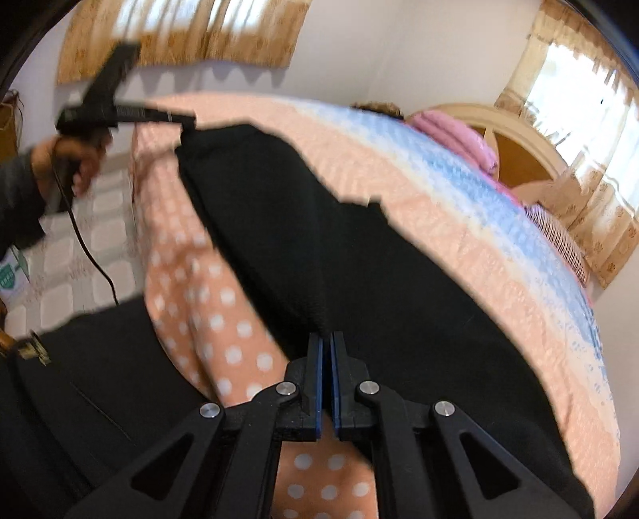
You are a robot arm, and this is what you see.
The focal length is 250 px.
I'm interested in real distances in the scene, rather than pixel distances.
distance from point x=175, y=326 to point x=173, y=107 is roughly 54.7 cm
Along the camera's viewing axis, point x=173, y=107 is 39.2 cm out.
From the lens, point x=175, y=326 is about 15.2 cm away.
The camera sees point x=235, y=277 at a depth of 15.0 cm.
